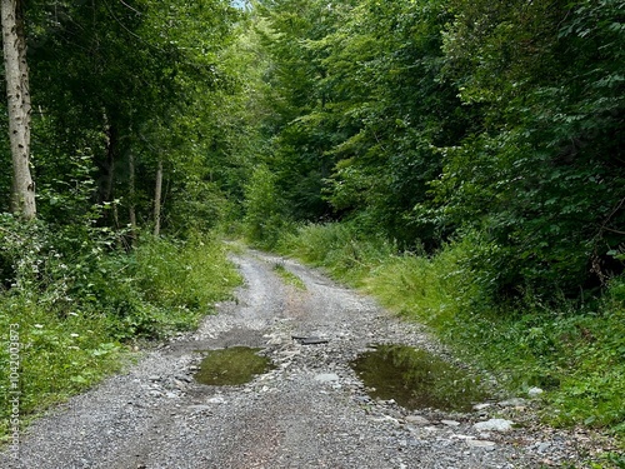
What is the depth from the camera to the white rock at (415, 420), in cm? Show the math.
Edges: (404, 417), (430, 422)
True size across the view ≈ 26.9 cm
Apparent size = √((430 − 404)² + (422 − 417)²) = 26 px
Focal length ≈ 470 px
Distance = focal length × true size / apparent size = 470 × 26.9 / 26 = 486.3 cm
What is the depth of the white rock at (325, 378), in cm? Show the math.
Edges: (314, 378), (338, 377)
True size across the view ≈ 32.1 cm
Apparent size = √((338 − 314)² + (378 − 377)²) = 24 px
Distance = focal length × true size / apparent size = 470 × 32.1 / 24 = 628.6 cm
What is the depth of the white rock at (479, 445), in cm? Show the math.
Edges: (466, 442), (495, 447)
True size across the view ≈ 26.7 cm
Apparent size = √((495 − 466)² + (447 − 442)²) = 29 px
Distance = focal length × true size / apparent size = 470 × 26.7 / 29 = 432.7 cm
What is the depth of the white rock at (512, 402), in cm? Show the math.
Edges: (499, 402), (527, 402)
True size across the view ≈ 30.9 cm
Apparent size = 527 − 499 = 28 px
Distance = focal length × true size / apparent size = 470 × 30.9 / 28 = 518.7 cm
